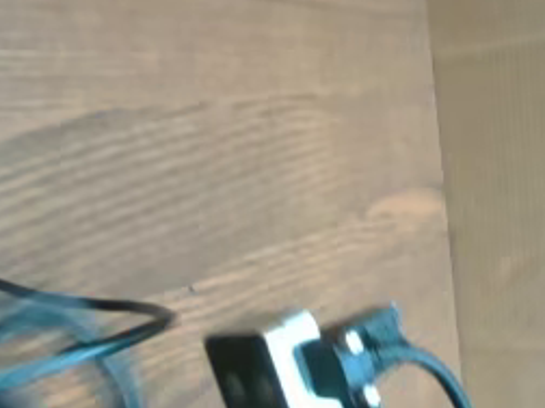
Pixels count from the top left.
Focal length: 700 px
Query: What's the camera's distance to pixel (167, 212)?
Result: Maybe 0.466 m.
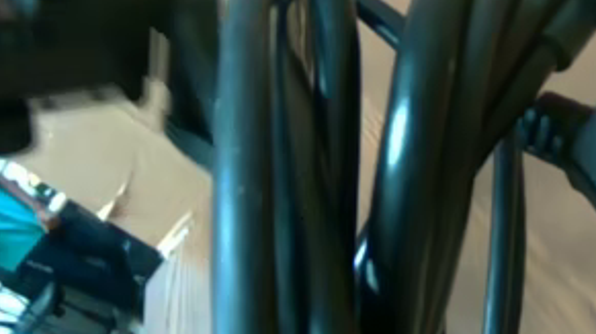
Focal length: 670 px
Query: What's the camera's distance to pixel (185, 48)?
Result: Maybe 0.247 m.
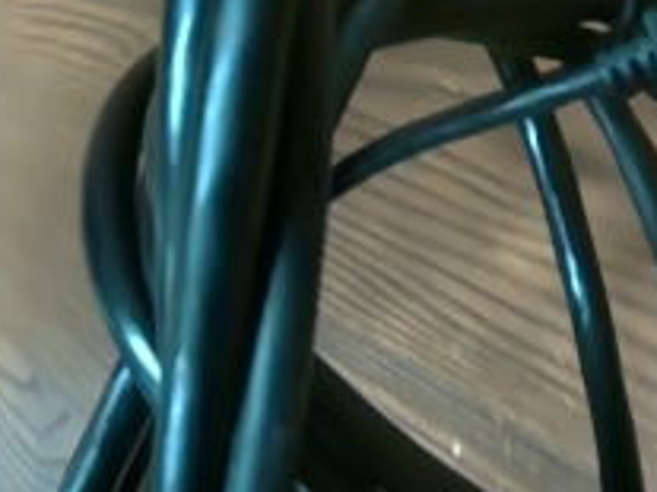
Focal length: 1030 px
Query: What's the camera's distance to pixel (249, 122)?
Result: Maybe 0.068 m.
